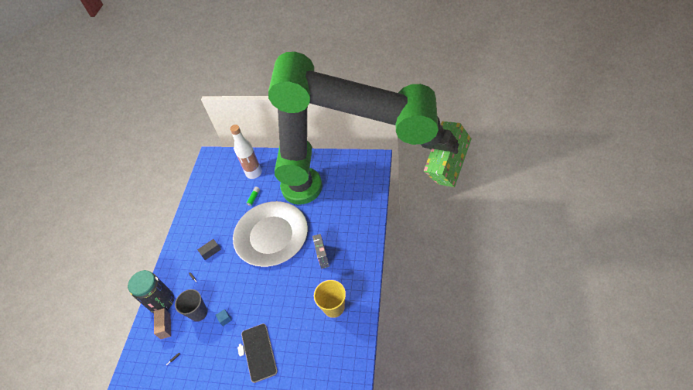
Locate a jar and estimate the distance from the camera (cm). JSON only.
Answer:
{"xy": [150, 291], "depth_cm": 132.1}

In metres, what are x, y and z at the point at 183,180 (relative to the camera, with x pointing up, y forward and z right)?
(0.079, 2.601, -0.902)

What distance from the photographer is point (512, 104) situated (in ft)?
8.75

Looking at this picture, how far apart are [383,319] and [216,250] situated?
0.84 m

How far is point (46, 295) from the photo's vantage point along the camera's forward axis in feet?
7.44

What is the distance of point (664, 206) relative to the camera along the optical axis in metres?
2.18

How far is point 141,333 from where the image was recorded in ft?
4.55

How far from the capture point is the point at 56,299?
7.383 feet

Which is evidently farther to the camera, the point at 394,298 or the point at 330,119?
the point at 394,298

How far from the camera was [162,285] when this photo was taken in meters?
1.37

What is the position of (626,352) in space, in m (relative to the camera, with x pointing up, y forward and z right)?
(-0.614, 1.831, 1.093)

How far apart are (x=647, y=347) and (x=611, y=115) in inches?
49.86

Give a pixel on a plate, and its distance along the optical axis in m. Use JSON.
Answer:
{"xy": [270, 234], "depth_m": 1.537}

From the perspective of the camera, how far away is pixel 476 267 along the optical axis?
2.11 m

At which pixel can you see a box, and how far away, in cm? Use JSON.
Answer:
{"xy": [320, 251], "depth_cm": 140.2}

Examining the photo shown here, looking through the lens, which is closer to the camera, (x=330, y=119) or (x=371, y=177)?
(x=371, y=177)

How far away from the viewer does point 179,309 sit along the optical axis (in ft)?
4.41

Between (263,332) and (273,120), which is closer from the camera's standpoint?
(263,332)

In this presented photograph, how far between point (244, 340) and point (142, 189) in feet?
5.17

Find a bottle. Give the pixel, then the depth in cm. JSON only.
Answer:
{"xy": [245, 154], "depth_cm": 158.3}

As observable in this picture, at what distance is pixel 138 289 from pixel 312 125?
88.8 cm
